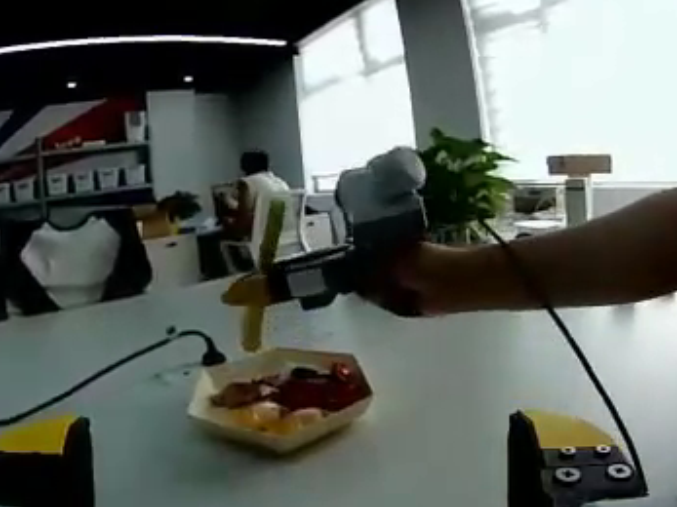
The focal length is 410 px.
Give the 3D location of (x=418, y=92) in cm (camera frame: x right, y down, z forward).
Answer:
(61.4, -119.2, 286.3)

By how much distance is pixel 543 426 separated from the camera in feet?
0.310

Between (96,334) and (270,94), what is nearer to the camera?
(96,334)

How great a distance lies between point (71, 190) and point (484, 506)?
16.442ft

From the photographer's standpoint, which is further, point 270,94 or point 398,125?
point 270,94

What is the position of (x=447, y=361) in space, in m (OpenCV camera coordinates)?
(0.150, 0.147, 0.532)

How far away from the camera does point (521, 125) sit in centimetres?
230.4

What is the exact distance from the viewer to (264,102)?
4675mm

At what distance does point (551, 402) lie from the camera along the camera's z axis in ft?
1.269

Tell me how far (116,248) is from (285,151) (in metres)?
3.659

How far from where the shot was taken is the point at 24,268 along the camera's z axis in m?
0.907

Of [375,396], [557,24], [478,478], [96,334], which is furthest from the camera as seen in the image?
[557,24]

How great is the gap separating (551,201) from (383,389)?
1695 mm

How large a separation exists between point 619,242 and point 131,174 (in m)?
5.018

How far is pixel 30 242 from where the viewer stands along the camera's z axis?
0.936 meters

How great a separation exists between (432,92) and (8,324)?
284.0cm

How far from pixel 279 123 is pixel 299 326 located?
4167 millimetres

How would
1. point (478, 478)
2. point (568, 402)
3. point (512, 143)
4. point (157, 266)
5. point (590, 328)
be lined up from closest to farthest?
point (478, 478)
point (568, 402)
point (590, 328)
point (512, 143)
point (157, 266)

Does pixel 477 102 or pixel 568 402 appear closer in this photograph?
pixel 568 402

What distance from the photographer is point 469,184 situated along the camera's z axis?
3.018 ft

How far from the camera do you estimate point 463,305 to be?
0.322m

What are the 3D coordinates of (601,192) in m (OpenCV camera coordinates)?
(1.505, -0.330, 1.966)

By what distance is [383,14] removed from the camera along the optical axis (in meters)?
3.032
